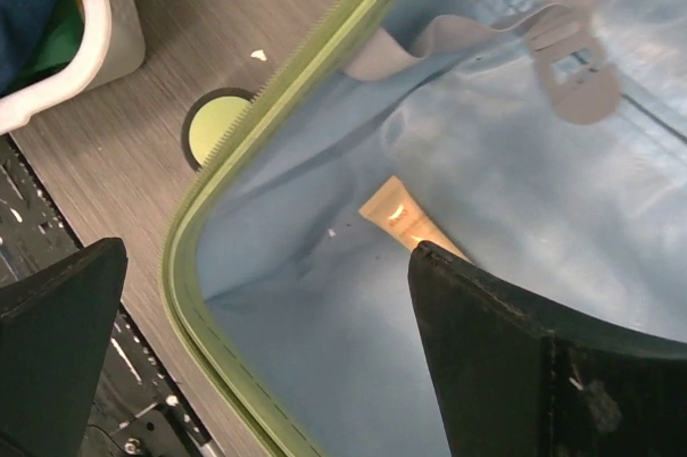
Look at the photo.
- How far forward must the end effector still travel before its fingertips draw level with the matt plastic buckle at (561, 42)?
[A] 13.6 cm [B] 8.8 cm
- [A] 13.6 cm
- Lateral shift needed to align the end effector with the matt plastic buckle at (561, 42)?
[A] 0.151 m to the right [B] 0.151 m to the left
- [A] 0.151 m to the right
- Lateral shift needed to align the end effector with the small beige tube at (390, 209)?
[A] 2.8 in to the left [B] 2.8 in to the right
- [B] 2.8 in to the right
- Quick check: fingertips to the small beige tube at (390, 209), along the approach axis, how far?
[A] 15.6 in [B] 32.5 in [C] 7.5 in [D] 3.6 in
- [D] 3.6 in
